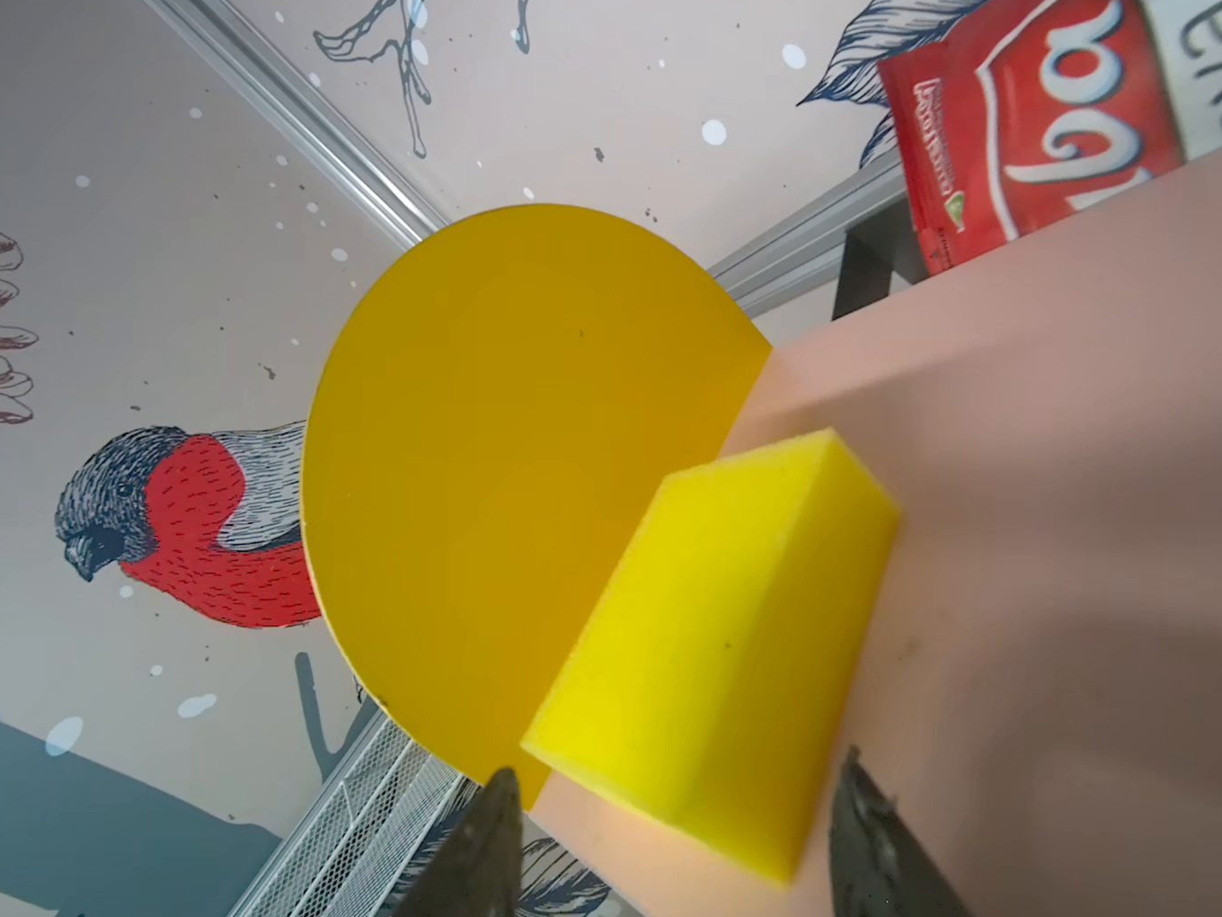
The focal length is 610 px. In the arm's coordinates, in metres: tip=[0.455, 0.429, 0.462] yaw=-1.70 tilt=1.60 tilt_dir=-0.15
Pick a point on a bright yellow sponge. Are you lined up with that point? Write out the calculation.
Bright yellow sponge: at (688, 716)
Going straight down, the gripper lands at: (811, 913)
Gap right in the image ≈ -0.003 m
Gap up in the image ≈ 0.020 m
Image right, in the arm's axes = (cos(yaw), sin(yaw)) = (cos(-1.70), sin(-1.70)) = (-0.129, -0.992)
Image up, in the arm's axes = (-sin(yaw), cos(yaw)) = (0.992, -0.129)
Move = gap right × image right + gap up × image up = -0.003 × (-0.129, -0.992) + 0.020 × (0.992, -0.129) = (0.020, 0.000) m
Goal = tip + move = (0.455, 0.429) + (0.020, 0.000) = (0.475, 0.429) m
Length of the move = √(0.020² + 0.000²) = 0.02000 m
Lined up (within 0.02 m)? 0.02000 ≥ 0.02, so no
